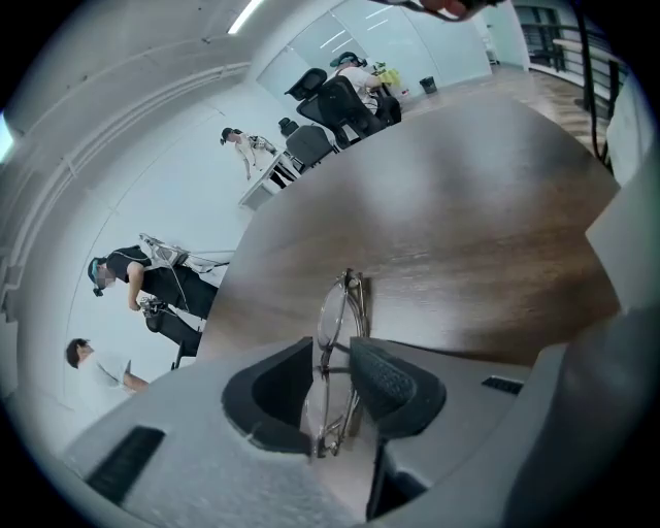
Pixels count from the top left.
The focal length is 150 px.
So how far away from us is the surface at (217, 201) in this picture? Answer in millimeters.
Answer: 1841 millimeters
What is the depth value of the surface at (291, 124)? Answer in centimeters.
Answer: 271.5 centimeters
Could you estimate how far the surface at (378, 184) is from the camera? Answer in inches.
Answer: 7.5 inches
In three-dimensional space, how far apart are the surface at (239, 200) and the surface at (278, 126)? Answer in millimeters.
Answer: 2254 millimeters
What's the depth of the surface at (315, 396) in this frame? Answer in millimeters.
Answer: 109 millimeters
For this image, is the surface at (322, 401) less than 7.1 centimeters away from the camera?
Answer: no
